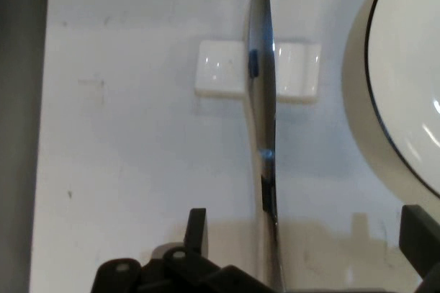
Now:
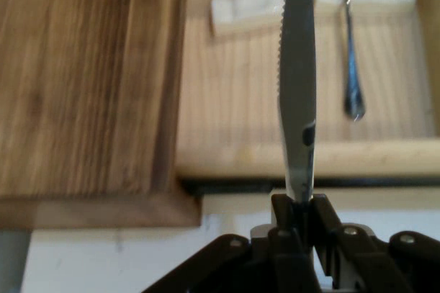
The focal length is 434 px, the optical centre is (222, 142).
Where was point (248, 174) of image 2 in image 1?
out of view
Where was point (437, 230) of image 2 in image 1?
out of view
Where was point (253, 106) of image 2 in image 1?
out of view
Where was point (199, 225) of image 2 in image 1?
out of view
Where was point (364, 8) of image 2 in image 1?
out of view
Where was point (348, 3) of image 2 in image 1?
out of view
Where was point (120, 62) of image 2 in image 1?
out of view
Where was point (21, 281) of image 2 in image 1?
out of view
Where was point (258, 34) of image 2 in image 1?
out of view
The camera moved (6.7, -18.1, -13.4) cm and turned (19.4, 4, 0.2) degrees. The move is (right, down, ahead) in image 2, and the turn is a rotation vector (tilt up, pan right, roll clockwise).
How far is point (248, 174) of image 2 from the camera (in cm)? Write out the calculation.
In image 1: out of view, so can't triangulate
Estimated depth ≈ 37.3 cm
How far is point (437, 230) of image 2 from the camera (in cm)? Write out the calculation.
In image 1: out of view, so can't triangulate
Estimated depth ≈ 42.2 cm
